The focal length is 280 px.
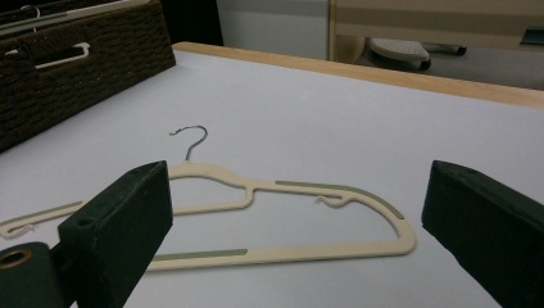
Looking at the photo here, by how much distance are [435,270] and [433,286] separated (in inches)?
0.52

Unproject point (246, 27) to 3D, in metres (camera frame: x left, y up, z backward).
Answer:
(0.144, 0.737, -1.625)

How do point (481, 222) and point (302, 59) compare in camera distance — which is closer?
point (481, 222)

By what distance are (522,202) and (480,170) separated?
0.24m

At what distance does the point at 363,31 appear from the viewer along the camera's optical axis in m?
1.40

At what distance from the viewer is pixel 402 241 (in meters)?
0.21

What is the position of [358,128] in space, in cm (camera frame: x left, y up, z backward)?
(-10.4, 3.0, -33.4)

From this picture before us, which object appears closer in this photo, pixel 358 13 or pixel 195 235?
pixel 195 235

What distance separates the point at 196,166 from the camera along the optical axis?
30.8cm

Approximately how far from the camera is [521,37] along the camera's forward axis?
108.1 cm

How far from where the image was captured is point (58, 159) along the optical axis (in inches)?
13.71

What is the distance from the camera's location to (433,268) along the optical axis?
0.646 feet

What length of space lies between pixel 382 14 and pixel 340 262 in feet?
4.62

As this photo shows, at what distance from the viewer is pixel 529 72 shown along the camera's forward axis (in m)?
1.55

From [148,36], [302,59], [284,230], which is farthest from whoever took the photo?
[302,59]

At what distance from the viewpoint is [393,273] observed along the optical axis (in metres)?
0.20

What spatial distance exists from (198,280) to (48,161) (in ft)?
0.92

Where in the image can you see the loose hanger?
(257, 218)
